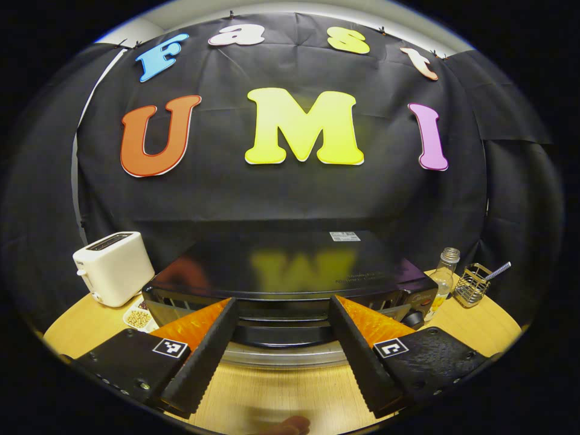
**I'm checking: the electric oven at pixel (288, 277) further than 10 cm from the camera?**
yep

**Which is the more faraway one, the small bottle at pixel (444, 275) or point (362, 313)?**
the small bottle at pixel (444, 275)

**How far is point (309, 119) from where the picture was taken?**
45.9 cm

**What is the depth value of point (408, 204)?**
50.5 cm

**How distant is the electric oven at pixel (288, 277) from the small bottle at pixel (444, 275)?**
26.5 cm

